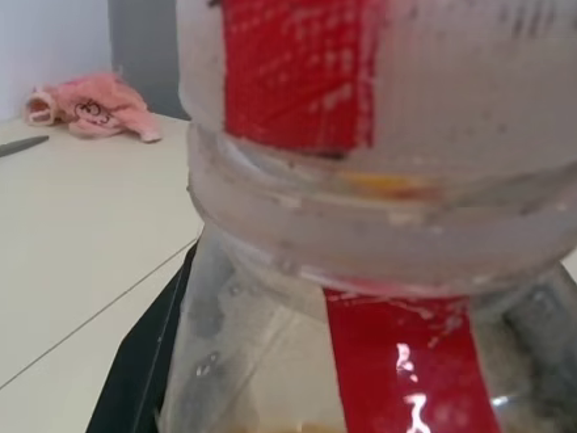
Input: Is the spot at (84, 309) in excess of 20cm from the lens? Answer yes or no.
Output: yes
